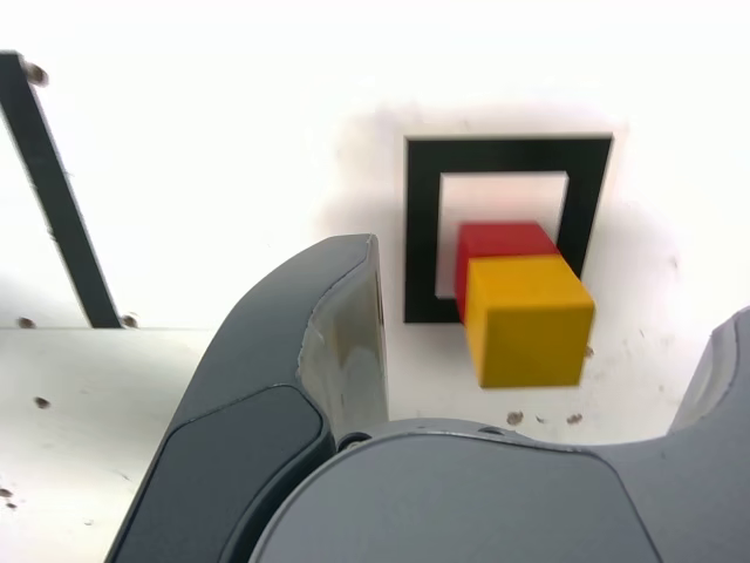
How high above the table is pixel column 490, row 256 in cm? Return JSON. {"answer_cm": 4}
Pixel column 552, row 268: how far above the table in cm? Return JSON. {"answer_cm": 5}
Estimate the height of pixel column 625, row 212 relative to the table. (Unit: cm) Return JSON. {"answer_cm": 0}
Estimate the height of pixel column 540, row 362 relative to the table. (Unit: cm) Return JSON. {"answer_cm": 8}
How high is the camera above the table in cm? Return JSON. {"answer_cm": 22}
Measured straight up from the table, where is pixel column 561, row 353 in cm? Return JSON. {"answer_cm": 8}
